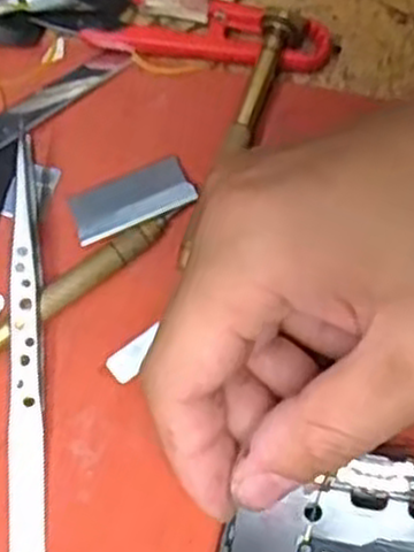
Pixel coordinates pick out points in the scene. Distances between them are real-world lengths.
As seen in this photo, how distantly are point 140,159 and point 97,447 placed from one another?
0.310ft

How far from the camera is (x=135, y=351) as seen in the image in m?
0.274

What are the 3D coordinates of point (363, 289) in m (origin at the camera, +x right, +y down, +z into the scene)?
(0.035, 0.003, 0.201)

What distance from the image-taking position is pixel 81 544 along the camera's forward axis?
0.258 metres

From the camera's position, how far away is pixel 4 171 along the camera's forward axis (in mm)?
291

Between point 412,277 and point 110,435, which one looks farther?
point 110,435

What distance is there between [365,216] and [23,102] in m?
0.148

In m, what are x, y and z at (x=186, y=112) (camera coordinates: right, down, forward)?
(-0.006, -0.054, 0.298)

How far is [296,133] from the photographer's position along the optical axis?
294mm

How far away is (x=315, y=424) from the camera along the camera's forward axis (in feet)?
0.714

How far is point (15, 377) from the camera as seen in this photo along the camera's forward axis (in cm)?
26.5

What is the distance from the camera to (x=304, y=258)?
0.196 metres

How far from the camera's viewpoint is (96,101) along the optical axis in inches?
11.87

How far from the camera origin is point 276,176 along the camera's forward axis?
0.668ft

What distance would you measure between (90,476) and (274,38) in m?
0.150

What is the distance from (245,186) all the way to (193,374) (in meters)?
0.046

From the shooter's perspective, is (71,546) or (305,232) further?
(71,546)

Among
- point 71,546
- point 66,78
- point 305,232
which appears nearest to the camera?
point 305,232

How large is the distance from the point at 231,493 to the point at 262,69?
13.9 cm

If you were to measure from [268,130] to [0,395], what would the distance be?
0.119 meters

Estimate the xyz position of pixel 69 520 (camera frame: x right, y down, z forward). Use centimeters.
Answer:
(-4.0, 7.1, 26.0)

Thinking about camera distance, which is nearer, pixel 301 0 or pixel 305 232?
pixel 305 232

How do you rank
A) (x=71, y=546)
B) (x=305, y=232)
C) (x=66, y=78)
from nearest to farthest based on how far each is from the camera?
(x=305, y=232), (x=71, y=546), (x=66, y=78)
